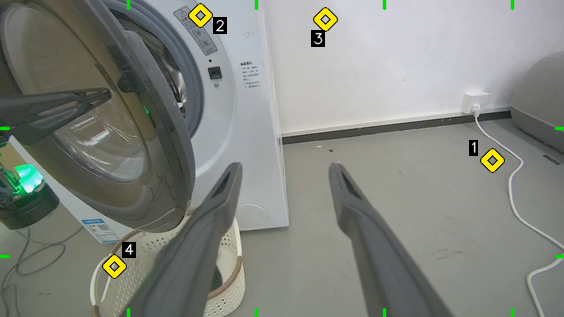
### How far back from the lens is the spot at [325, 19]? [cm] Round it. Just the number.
76

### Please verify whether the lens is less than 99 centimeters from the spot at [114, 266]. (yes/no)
yes

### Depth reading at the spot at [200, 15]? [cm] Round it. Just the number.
34

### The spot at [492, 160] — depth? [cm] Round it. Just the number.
79

